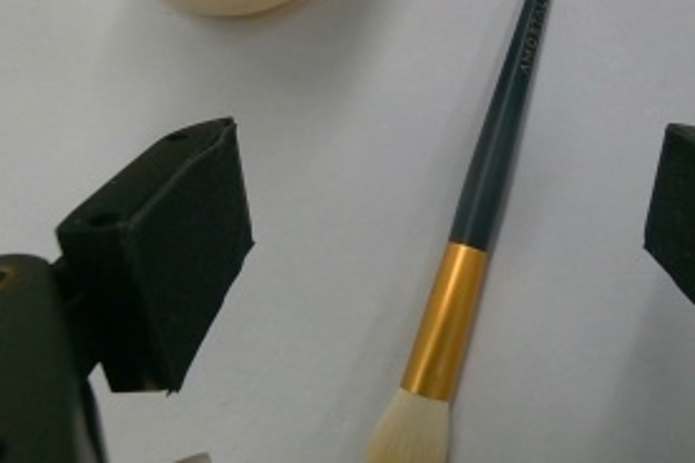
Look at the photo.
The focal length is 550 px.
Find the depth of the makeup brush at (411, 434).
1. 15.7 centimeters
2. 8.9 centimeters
1
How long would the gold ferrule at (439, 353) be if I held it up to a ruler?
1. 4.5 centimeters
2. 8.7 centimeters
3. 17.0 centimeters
1
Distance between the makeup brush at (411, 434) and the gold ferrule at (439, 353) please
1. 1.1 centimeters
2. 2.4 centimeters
2
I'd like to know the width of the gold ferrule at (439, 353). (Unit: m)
0.014 meters.
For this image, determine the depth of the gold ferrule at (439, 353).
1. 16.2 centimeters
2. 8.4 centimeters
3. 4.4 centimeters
1
